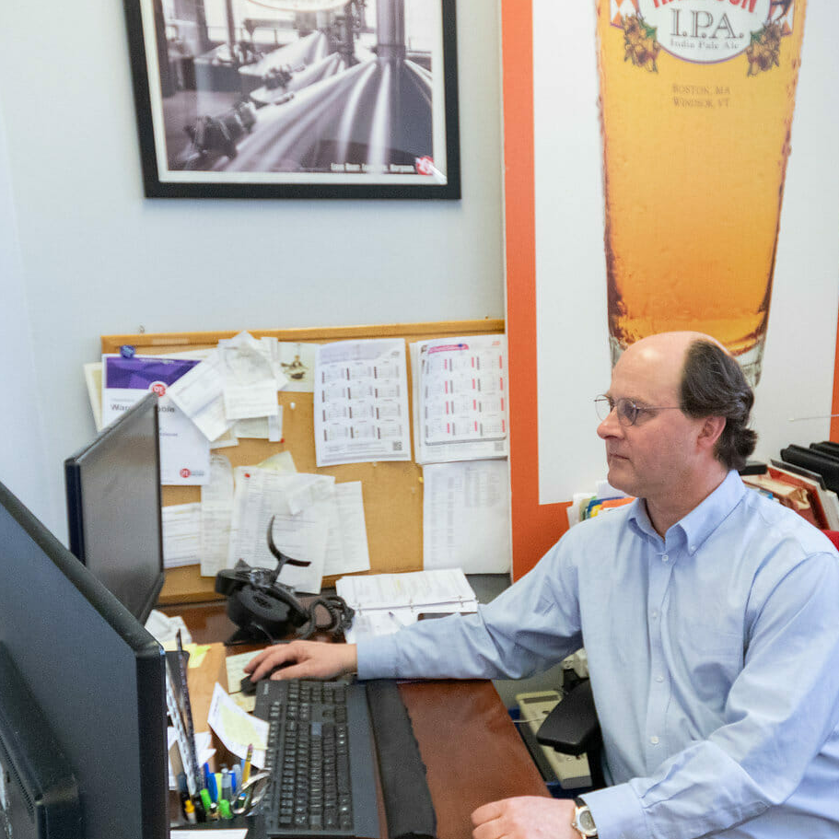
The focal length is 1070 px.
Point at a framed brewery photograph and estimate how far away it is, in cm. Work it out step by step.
Location: (290, 64)
Edge pixels: (128, 23), (456, 106)
Size in pixels = √((456 - 128)² + (106 - 23)²) = 338 px
Actual size ≈ 63.8 cm
Depth = focal length · actual size / size in pixels = 1070 · 63.8 / 338 = 202.0 cm
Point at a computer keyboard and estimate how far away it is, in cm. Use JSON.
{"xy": [319, 760], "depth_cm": 142.9}
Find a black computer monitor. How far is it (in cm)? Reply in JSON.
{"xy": [90, 711], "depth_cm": 81.4}
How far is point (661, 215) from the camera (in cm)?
222.7
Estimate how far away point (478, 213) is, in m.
2.185
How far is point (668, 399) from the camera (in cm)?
161.7
